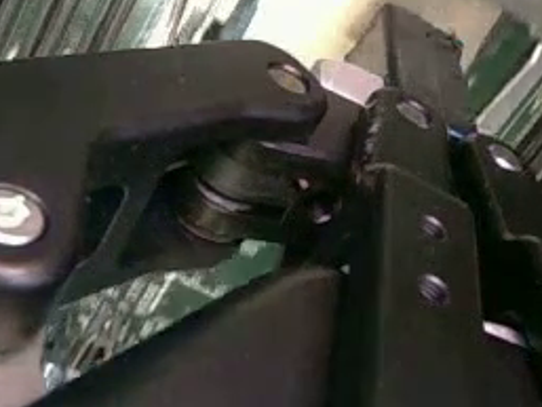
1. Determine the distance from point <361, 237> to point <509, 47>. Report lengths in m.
0.097
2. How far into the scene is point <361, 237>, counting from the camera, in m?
0.091
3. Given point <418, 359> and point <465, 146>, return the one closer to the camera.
point <418, 359>
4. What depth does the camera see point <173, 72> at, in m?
0.102
